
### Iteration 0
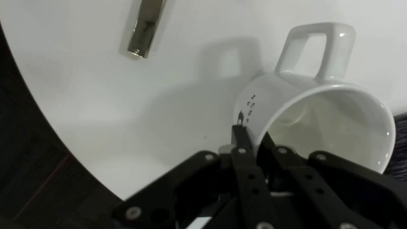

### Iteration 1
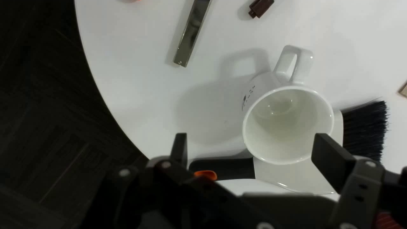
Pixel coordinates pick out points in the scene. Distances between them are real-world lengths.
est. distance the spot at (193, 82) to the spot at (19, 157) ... 1.352 metres
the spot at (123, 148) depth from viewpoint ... 1.202 metres
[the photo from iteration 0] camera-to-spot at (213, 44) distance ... 0.211 metres
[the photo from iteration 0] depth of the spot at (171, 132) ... 0.246 metres
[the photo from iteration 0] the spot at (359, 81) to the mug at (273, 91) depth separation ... 0.070 metres
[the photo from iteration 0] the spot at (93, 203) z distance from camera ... 1.213 metres
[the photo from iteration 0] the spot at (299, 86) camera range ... 0.142 metres
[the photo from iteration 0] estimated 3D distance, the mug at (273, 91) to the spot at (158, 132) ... 0.135 metres
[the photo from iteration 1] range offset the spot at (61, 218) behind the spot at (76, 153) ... 0.219 metres
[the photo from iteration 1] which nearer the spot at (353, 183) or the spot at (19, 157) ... the spot at (353, 183)
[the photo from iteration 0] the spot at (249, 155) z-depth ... 0.122 metres
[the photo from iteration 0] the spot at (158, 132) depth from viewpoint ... 0.246 metres
